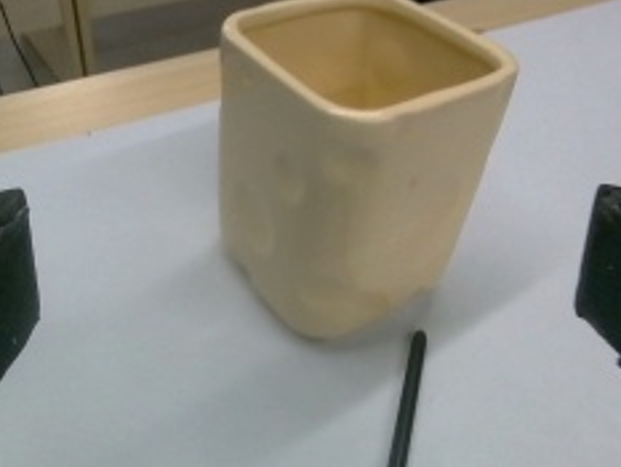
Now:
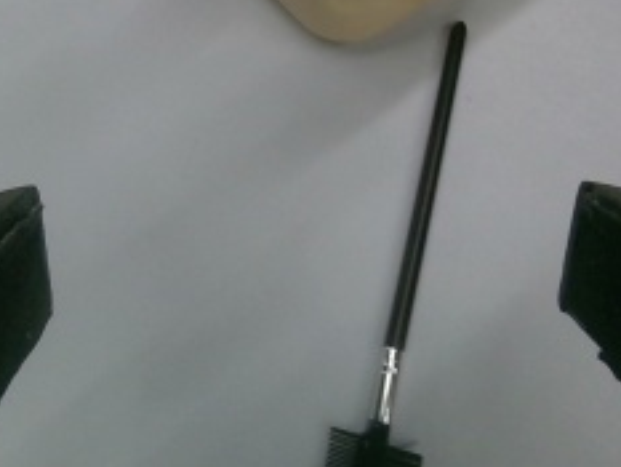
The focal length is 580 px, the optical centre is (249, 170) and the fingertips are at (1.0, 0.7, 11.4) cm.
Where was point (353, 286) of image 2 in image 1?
out of view
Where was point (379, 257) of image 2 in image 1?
out of view
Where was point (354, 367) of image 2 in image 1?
out of view
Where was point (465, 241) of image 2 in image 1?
out of view
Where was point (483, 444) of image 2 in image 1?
out of view
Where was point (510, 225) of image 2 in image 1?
out of view
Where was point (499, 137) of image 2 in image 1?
[463, 438]
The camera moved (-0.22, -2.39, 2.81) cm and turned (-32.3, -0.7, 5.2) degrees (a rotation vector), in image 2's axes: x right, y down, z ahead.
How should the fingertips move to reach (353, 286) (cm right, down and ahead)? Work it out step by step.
In image 1: out of view, so can't triangulate
Depth by eye ≈ 17.4 cm
Right of the camera = (x − centre x) × depth ÷ focal length = (353 − 249) × 17.4 ÷ 580 = 3.1 cm
Down from the camera = (y − centre y) × depth ÷ focal length = (286 − 170) × 17.4 ÷ 580 = 3.5 cm
From the fingertips = (right, down, depth) − fingertips = (3.1, 3.5, 17.4) − (1.0, 0.7, 11.4) = (2.1, 2.8, 6.0) cm
Would closing now pinch that exact spot? no
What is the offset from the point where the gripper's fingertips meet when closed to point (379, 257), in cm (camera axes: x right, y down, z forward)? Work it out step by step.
In image 1: out of view, so can't triangulate
Depth by eye ≈ 17.7 cm
Right of the camera = (x − centre x) × depth ÷ focal length = (379 − 249) × 17.7 ÷ 580 = 4.0 cm
Down from the camera = (y − centre y) × depth ÷ focal length = (257 − 170) × 17.7 ÷ 580 = 2.7 cm
From the fingertips = (right, down, depth) − fingertips = (4.0, 2.7, 17.7) − (1.0, 0.7, 11.4) = (3.0, 2.0, 6.3) cm
Would closing now pinch that exact spot? no
